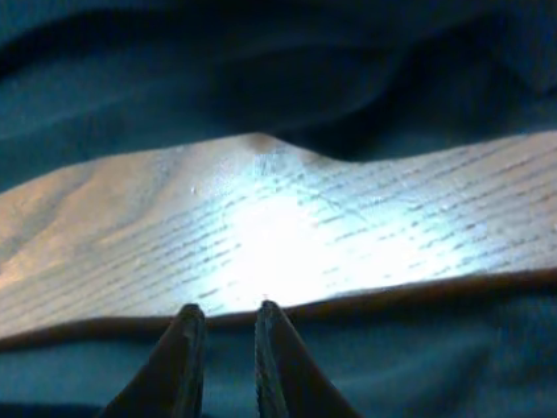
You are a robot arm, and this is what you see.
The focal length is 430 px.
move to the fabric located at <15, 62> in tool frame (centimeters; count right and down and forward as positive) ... [-7, -5, 6]
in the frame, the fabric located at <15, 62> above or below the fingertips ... above
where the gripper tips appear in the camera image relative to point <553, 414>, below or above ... above
